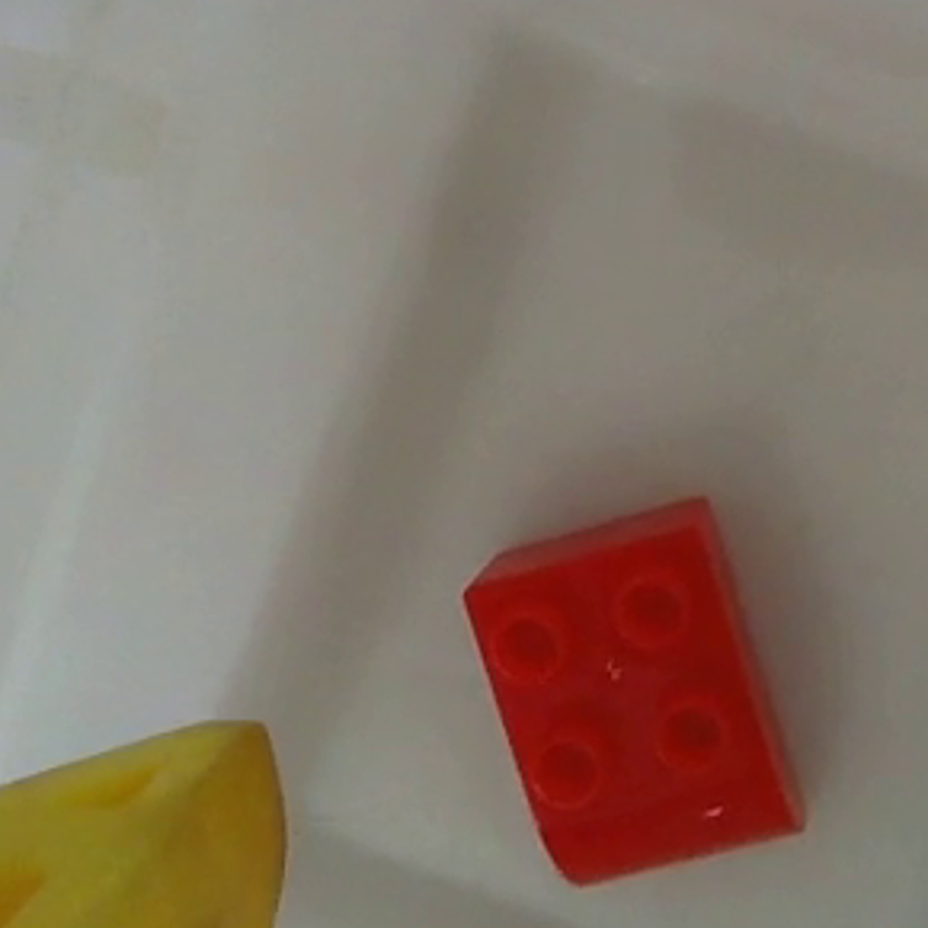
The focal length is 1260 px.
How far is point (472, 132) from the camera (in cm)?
17.3
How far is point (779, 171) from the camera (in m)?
0.17
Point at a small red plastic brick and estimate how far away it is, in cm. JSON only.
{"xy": [609, 632], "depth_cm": 15.8}
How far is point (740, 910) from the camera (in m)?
0.18
